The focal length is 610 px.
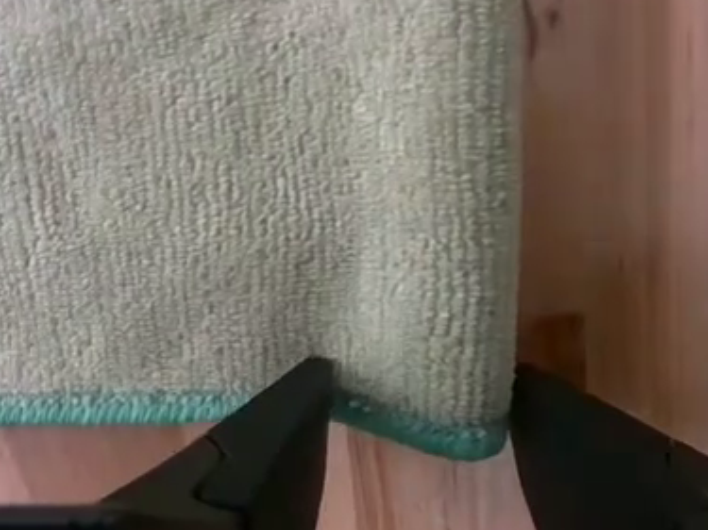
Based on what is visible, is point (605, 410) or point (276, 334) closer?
point (605, 410)

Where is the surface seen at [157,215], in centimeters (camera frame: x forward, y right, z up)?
(10.4, -3.3, 0.8)

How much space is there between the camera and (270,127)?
3.90 inches

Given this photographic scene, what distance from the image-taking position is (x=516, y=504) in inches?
4.37

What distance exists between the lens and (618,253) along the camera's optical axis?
0.10 meters

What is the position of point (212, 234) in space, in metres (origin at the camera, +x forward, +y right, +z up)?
(0.103, -0.024, 0.005)

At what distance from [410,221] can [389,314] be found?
0.050 ft

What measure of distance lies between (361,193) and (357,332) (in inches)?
0.90

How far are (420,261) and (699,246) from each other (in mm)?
48

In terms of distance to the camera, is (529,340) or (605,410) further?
(529,340)

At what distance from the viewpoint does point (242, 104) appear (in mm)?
99

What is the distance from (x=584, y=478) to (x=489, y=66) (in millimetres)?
58

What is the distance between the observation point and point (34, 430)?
0.388 feet

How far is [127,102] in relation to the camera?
0.333ft

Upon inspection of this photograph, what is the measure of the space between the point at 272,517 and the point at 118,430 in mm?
60

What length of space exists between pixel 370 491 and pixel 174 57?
8.3 cm

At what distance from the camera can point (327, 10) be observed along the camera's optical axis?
0.311ft

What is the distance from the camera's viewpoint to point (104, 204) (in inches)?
4.13

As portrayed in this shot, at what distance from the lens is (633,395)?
104mm

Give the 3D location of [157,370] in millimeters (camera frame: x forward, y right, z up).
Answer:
(109, -35, -19)
